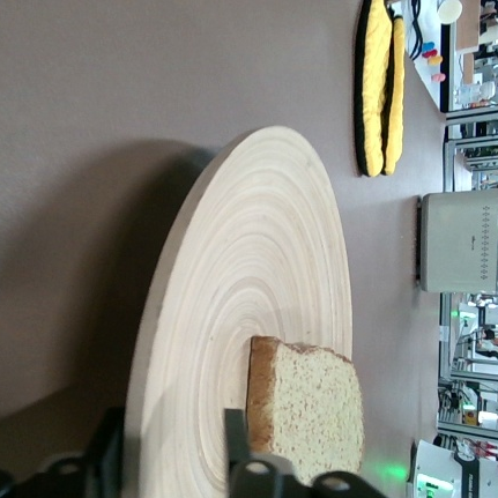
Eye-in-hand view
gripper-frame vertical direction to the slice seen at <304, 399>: down
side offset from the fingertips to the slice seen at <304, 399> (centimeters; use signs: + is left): -8.0
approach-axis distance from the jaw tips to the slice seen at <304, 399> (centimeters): 14.2
